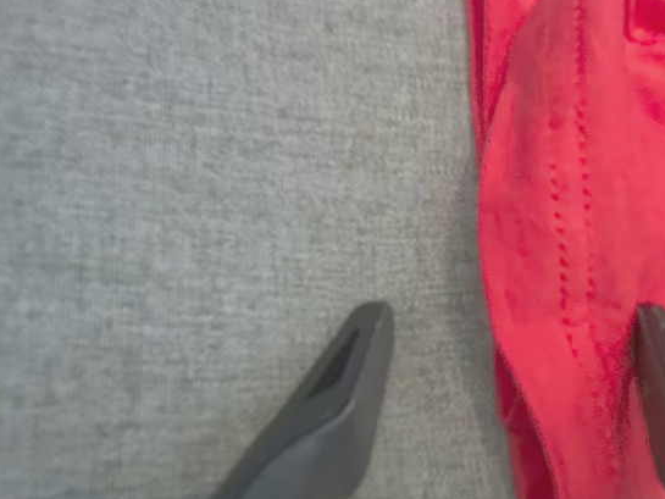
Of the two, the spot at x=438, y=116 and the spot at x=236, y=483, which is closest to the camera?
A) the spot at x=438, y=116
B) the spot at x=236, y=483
B)
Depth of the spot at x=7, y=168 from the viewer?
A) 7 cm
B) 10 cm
B)
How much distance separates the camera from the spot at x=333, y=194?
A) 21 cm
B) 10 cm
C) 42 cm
B)
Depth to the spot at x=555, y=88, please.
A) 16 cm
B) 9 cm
B)
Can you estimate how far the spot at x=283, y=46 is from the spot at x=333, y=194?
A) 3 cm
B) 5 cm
A)
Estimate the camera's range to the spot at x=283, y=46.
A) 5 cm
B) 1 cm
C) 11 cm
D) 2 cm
C)
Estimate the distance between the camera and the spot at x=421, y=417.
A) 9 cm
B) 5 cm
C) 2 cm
A)
